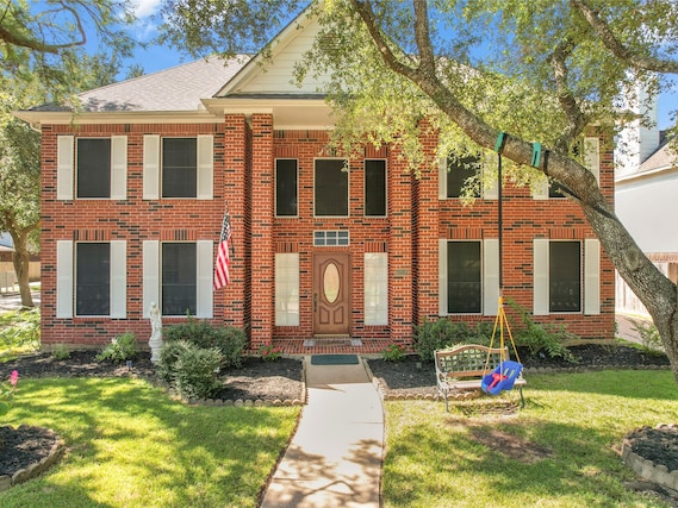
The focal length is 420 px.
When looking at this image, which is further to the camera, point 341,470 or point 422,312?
point 422,312

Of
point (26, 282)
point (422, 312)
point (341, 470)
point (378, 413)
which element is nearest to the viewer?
point (341, 470)

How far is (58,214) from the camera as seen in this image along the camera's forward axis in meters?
10.2

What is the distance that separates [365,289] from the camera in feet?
35.4

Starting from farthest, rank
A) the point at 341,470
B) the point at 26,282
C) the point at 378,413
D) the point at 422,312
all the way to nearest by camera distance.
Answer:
the point at 26,282 → the point at 422,312 → the point at 378,413 → the point at 341,470

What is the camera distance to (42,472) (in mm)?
4434

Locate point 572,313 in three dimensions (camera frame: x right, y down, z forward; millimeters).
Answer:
(5765, 1471, 10456)

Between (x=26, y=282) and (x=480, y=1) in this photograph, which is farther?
(x=26, y=282)

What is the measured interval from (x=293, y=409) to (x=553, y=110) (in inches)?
254

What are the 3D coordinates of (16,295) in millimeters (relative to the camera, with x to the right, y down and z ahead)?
(-19090, 2465, 24783)

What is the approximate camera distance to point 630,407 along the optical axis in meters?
6.38

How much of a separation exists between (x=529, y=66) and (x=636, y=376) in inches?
240

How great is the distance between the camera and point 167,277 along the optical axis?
10.3 metres

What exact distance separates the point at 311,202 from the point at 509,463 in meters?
7.58

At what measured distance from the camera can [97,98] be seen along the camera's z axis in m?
10.7

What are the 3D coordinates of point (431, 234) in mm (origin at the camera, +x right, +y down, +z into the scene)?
(2145, -441, 9758)

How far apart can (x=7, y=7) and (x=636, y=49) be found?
9.33m

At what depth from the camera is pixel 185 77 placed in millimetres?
11883

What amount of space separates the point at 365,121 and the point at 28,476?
22.8 ft

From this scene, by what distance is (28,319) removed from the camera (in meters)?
10.9

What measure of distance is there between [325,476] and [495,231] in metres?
7.72

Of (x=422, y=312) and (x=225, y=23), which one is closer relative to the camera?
(x=225, y=23)

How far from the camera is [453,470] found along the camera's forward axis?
452 cm
